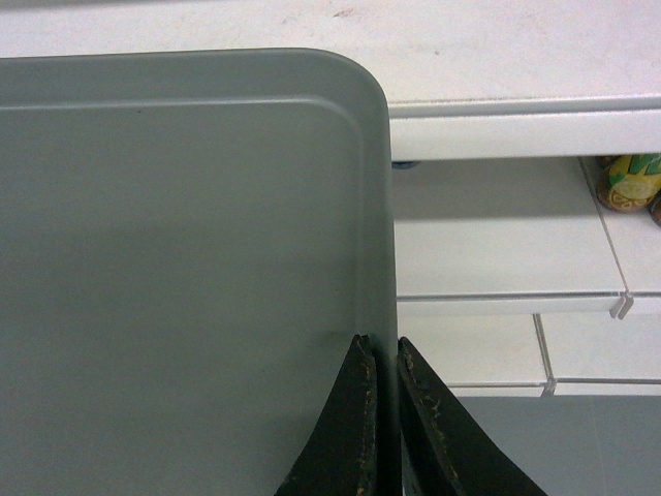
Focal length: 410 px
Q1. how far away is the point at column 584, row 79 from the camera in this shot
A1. I'd estimate 26.0 cm.

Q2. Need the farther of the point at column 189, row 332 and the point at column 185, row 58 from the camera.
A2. It's the point at column 185, row 58.

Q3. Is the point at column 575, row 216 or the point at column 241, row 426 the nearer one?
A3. The point at column 241, row 426 is the nearer one.

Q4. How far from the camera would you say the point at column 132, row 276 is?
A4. It's 12.4 cm away.

